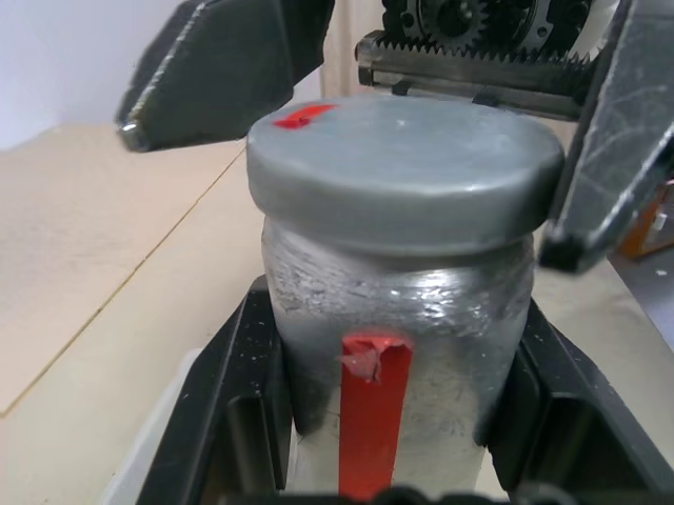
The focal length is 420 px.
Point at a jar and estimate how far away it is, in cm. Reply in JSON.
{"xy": [359, 237], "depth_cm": 5.1}
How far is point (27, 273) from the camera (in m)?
0.357
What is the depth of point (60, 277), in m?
0.348
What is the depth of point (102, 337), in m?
0.286
